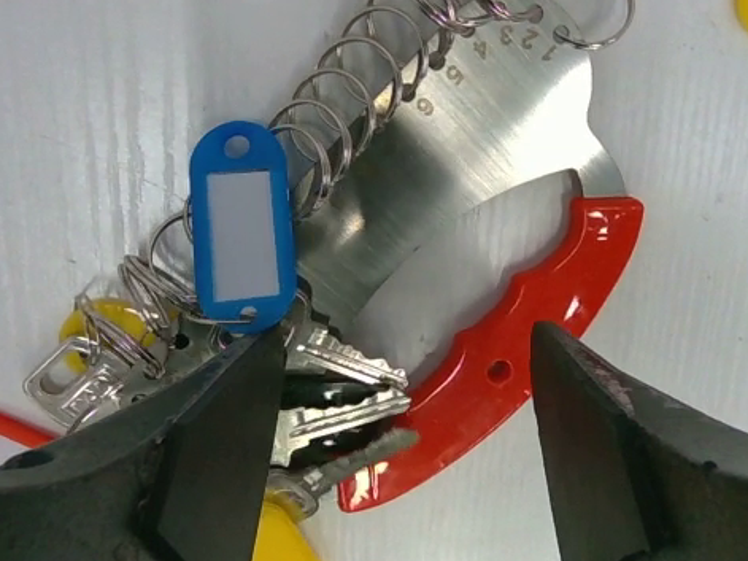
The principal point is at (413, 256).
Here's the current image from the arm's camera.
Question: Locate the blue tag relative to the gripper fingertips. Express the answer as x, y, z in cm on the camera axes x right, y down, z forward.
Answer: [-3.5, -2.6, -1.3]

